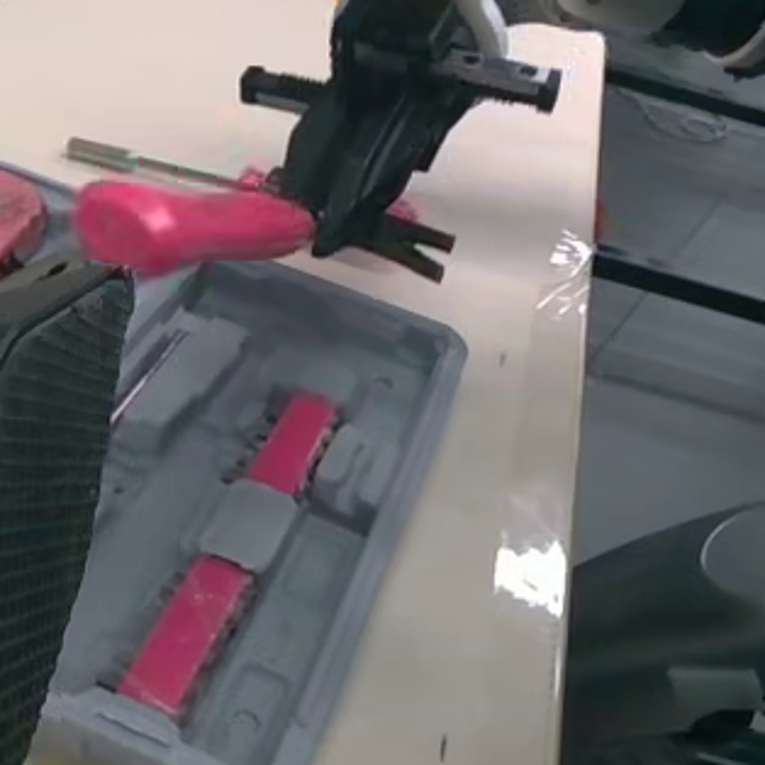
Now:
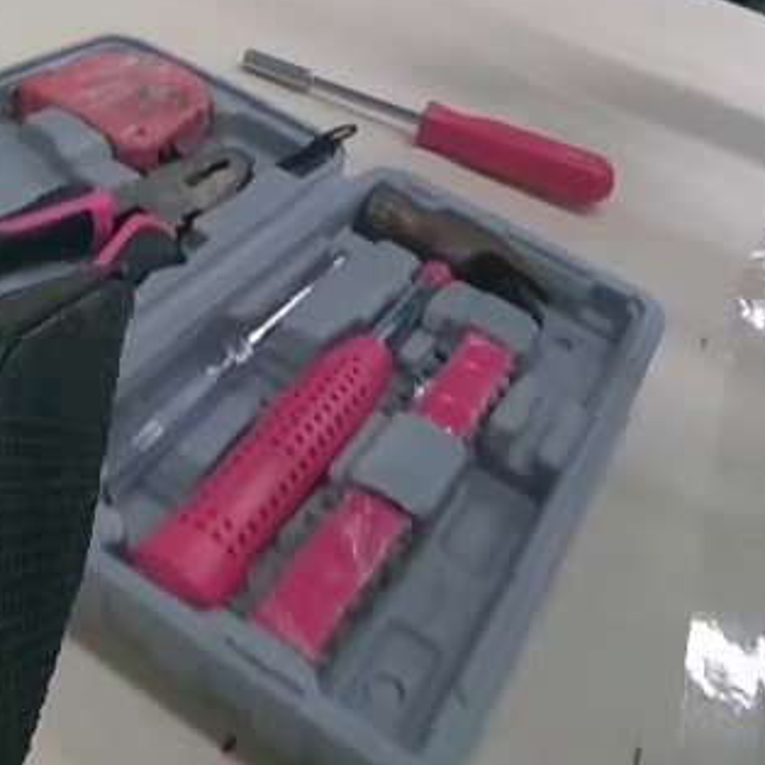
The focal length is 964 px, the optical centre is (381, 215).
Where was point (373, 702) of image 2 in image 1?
[232, 737]
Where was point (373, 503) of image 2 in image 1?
[218, 567]
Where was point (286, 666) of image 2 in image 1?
[151, 726]
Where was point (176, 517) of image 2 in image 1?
hidden
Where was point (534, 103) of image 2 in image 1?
hidden
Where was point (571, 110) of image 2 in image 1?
hidden
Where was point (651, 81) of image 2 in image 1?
hidden
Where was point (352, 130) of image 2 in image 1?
hidden
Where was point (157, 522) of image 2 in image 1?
hidden
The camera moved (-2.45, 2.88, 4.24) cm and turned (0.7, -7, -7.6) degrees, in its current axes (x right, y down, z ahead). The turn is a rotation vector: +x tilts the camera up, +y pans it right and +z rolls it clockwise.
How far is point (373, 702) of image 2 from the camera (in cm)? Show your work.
Match in image 1: (232, 737)
Lens distortion: too large to triangulate
Depth by eye ≈ 19.9 cm
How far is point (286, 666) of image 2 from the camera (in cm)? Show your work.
Match in image 1: (151, 726)
Lens distortion: too large to triangulate
Depth by eye ≈ 18.6 cm
